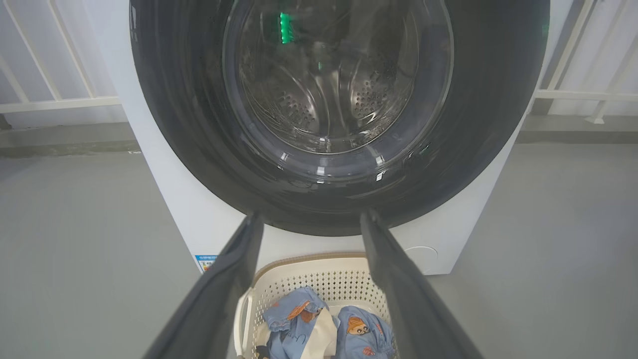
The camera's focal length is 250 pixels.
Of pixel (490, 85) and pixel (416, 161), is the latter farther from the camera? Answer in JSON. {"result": true}
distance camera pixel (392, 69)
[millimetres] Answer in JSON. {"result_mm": 373}
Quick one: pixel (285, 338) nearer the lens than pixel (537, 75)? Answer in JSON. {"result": false}
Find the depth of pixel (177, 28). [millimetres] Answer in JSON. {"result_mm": 271}
